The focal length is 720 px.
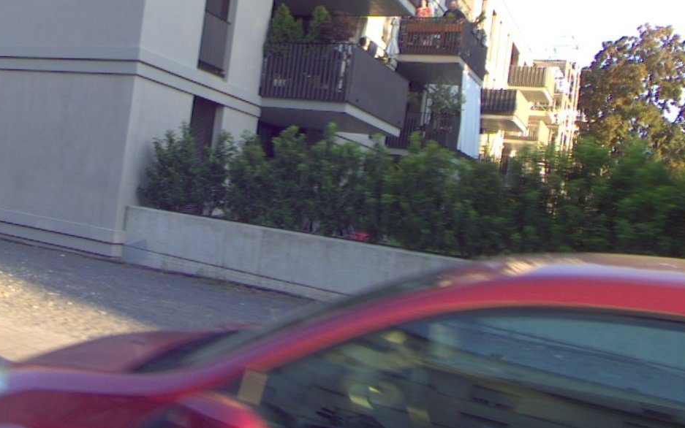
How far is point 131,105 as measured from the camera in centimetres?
1119

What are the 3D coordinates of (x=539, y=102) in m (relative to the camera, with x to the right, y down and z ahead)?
(11.41, -6.45, 45.28)

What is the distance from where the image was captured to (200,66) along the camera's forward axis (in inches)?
521

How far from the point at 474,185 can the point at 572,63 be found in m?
54.2

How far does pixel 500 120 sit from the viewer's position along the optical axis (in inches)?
1328

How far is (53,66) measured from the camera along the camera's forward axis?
1178 centimetres

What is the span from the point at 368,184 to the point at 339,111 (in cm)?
476

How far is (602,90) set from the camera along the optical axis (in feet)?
179

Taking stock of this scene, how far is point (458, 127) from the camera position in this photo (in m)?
23.1

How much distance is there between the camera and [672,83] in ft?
176

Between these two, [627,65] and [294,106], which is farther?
[627,65]

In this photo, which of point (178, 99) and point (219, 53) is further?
point (219, 53)

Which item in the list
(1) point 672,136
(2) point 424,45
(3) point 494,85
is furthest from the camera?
(1) point 672,136

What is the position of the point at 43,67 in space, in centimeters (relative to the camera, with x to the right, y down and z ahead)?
(-519, -245, 1183)

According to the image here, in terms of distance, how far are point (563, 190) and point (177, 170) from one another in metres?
5.66

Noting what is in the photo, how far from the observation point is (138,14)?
36.8ft

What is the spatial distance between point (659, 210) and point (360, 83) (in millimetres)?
7209

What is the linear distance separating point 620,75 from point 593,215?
47.9 metres

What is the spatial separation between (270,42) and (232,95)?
5.81 feet

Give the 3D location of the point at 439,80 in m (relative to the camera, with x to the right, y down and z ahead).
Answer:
(3.27, -4.50, 25.90)

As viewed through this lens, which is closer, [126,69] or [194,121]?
[126,69]

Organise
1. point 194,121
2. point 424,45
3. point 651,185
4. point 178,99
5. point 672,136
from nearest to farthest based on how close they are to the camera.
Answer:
point 651,185, point 178,99, point 194,121, point 424,45, point 672,136

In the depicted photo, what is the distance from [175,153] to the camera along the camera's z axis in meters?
11.3
